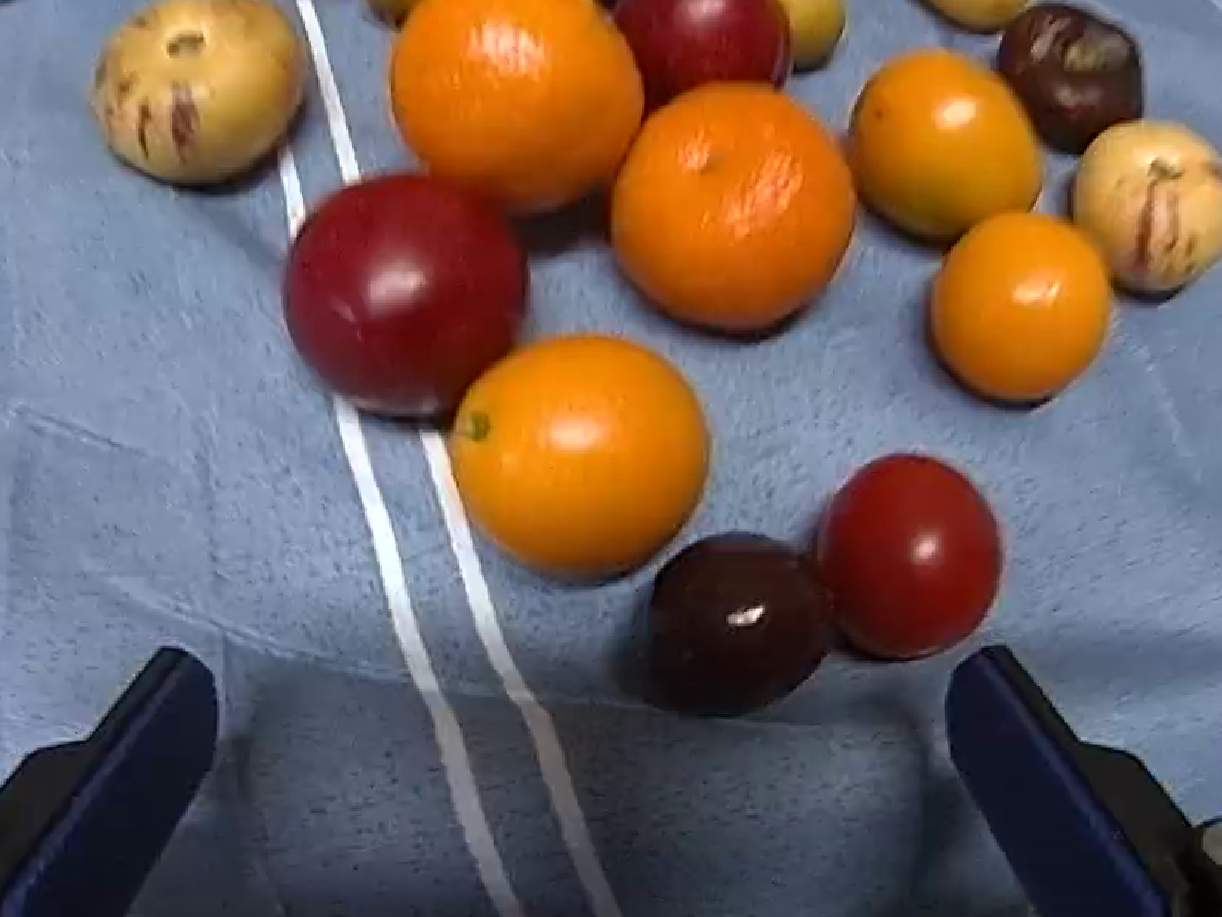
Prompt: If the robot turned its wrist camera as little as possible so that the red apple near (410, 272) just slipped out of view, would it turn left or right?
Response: Right

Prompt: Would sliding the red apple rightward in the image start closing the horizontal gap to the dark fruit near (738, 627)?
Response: Yes

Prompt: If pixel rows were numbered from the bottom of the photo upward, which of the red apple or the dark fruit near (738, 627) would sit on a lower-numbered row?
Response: The dark fruit

